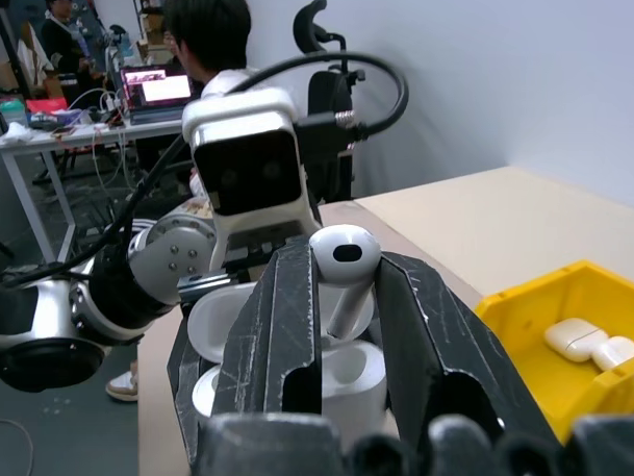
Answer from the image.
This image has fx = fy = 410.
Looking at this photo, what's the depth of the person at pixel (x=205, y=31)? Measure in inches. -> Approximately 36.7 inches
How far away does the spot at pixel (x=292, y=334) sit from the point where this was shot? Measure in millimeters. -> Approximately 63 millimeters
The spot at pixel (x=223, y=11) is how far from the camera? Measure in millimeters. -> Approximately 921 millimeters
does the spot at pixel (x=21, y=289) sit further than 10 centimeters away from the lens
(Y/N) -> Y
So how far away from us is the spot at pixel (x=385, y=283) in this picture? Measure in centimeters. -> Approximately 8.8 centimeters
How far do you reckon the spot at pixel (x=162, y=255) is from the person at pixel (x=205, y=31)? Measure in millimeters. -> Approximately 839 millimeters
